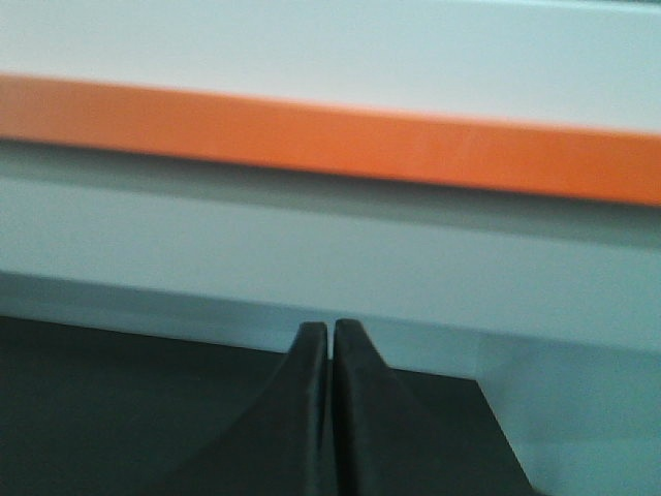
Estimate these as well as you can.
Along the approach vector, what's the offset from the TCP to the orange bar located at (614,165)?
3.6 in

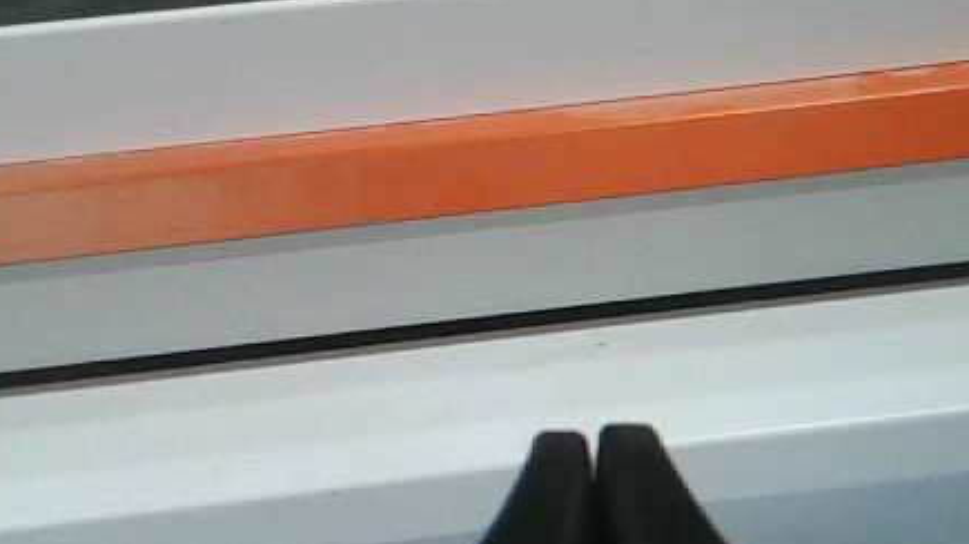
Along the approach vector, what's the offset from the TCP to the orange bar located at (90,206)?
6.8 in

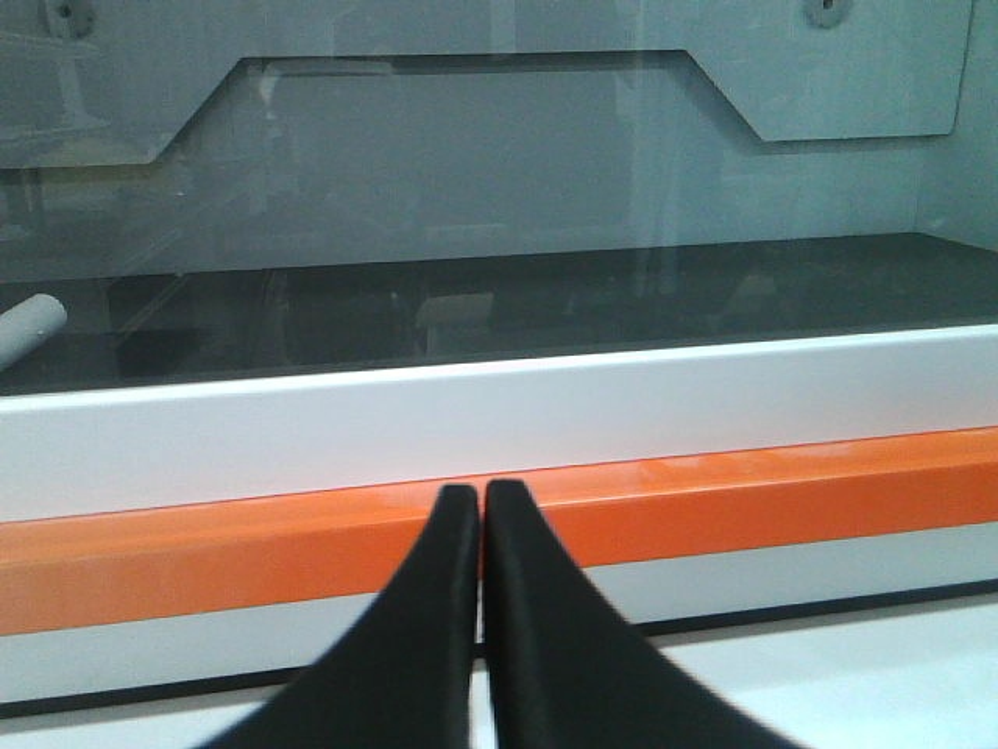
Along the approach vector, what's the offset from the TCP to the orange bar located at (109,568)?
2.9 in

